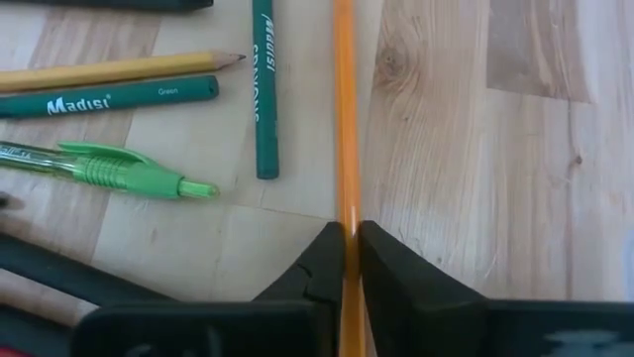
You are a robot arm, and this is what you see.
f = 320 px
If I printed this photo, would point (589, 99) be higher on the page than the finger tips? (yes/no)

yes

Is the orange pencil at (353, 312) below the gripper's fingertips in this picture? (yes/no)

yes

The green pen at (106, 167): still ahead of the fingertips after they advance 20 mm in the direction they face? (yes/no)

no

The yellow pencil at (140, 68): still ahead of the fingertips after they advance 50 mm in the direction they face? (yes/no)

no

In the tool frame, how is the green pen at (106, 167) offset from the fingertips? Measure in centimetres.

left 8.2 cm; up 2.2 cm; forward 0.7 cm

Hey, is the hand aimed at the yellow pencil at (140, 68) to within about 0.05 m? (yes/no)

no

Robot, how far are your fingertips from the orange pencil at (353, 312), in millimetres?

25 mm

